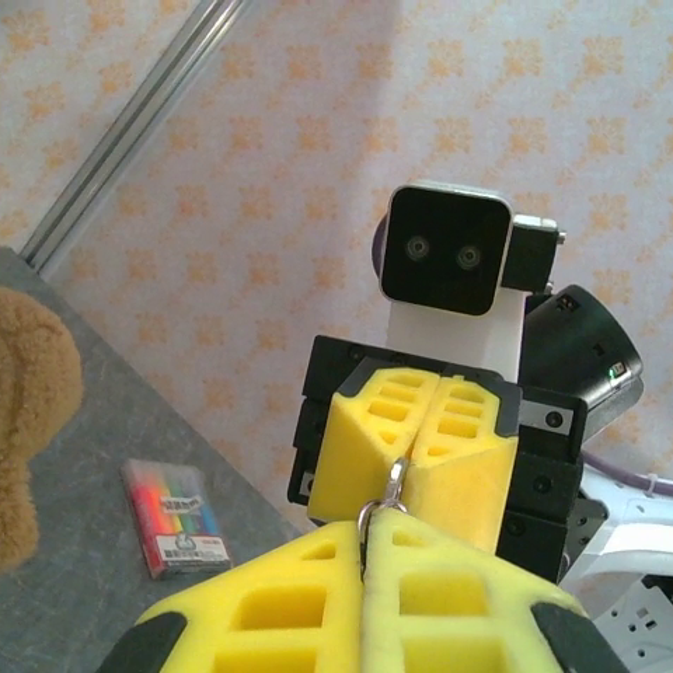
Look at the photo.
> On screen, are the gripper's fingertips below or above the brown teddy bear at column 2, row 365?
below
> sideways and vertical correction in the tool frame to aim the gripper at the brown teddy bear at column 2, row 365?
0.214 m to the left, 0.080 m down
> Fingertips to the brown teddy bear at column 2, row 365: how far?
roughly 0.307 m
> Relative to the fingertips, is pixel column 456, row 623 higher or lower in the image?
lower
